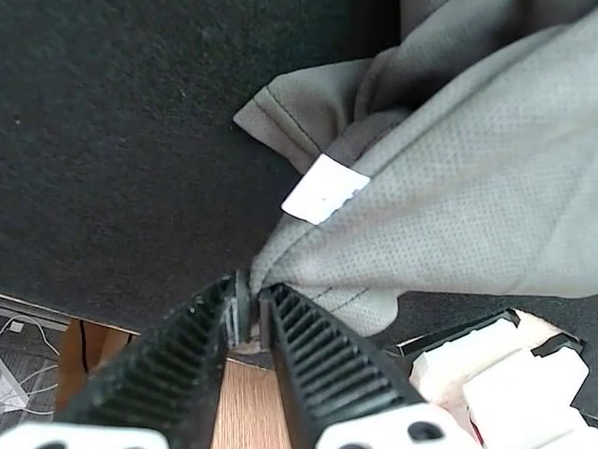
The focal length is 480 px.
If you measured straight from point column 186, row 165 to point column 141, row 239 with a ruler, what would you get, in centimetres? Roughly 4.1 centimetres
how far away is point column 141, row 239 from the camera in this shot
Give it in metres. Roughly 0.202 metres
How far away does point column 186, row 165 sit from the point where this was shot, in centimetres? Roughly 18.5 centimetres
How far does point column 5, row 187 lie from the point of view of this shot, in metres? Roughly 0.187 metres
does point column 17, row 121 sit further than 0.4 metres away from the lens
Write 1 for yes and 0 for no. 0
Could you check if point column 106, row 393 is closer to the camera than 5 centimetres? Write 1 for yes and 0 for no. 0
